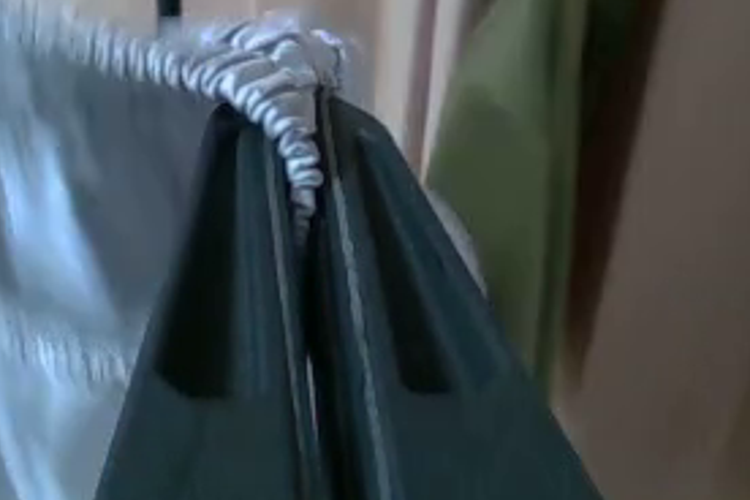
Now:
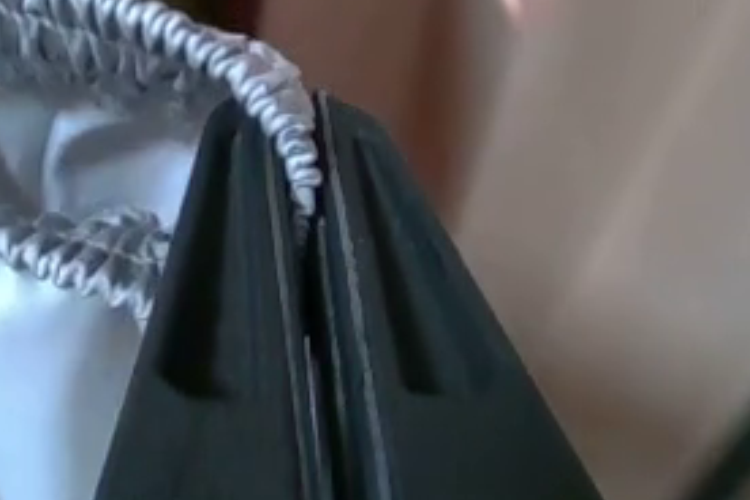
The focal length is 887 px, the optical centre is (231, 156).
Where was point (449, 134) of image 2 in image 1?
out of view
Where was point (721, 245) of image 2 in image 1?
out of view
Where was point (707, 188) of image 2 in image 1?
out of view
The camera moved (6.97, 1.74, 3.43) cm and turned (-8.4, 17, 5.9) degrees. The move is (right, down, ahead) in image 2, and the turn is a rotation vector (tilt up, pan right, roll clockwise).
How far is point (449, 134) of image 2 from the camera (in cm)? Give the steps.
In image 1: out of view, so can't triangulate
Depth ≈ 67.5 cm
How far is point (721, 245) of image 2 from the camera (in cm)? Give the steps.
In image 1: out of view, so can't triangulate
Depth ≈ 61.5 cm
